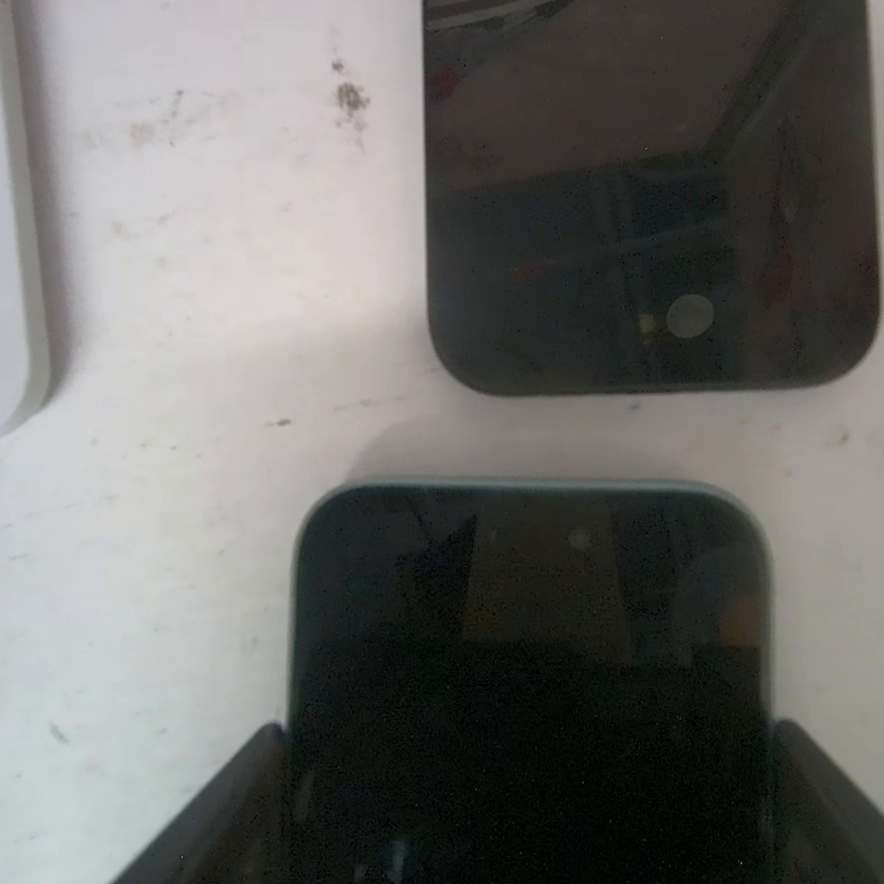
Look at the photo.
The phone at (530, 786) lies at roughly 8.9 centimeters from the camera.
